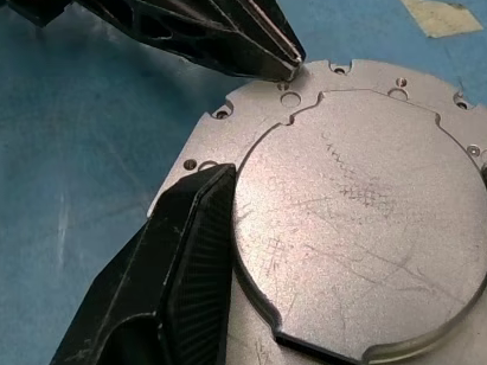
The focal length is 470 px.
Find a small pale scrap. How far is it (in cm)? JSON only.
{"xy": [439, 18], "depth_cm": 18.8}
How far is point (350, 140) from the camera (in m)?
0.106
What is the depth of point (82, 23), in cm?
17.2
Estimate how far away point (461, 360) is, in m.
0.082
